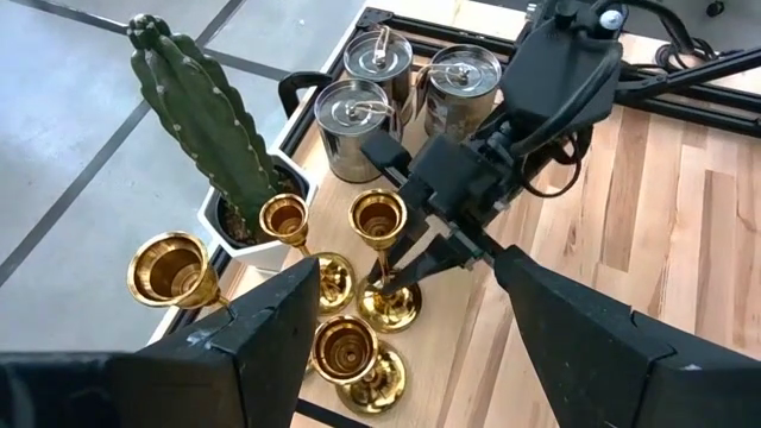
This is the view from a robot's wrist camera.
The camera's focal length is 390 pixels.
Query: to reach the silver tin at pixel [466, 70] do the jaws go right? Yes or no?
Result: yes
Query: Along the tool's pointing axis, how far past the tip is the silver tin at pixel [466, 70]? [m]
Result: ~0.347 meters
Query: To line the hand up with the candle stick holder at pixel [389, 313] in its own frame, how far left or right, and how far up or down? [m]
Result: left: 0.005 meters, down: 0.163 meters
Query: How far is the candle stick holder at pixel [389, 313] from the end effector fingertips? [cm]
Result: ~28.2 centimeters
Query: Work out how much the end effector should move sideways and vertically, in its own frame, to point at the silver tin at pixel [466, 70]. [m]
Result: right: 0.079 meters, up: 0.064 meters
